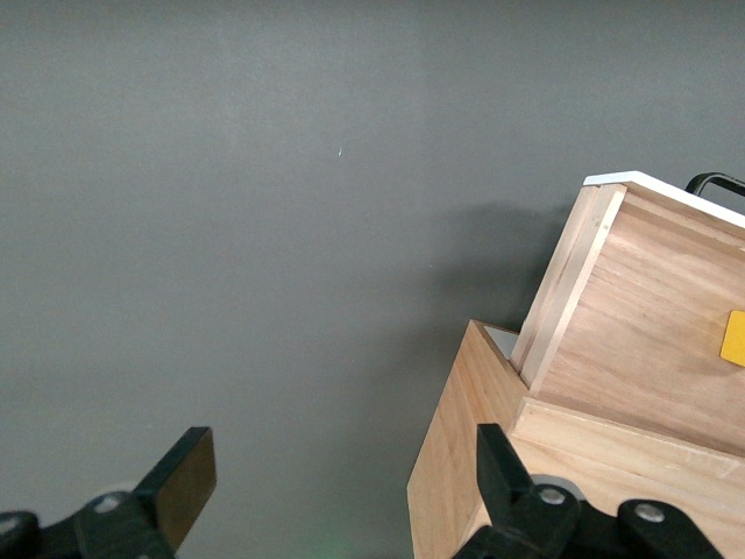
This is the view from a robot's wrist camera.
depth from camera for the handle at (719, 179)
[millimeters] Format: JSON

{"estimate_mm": 387}

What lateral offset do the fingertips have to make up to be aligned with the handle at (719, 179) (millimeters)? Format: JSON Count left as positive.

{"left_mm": -308}

